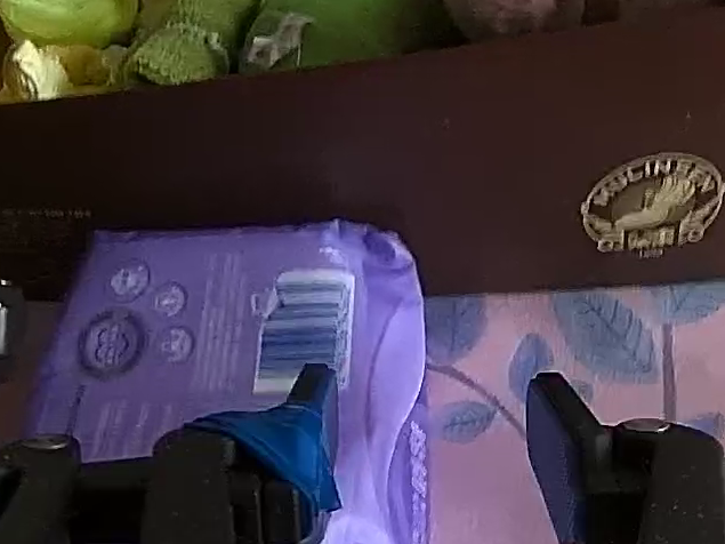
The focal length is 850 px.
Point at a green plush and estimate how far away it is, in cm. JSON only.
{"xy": [195, 44], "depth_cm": 26.3}
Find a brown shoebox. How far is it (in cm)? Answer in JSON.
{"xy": [582, 158], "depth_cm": 23.1}
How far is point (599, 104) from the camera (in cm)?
21.7
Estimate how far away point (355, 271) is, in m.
0.23
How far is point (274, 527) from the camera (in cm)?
9.0
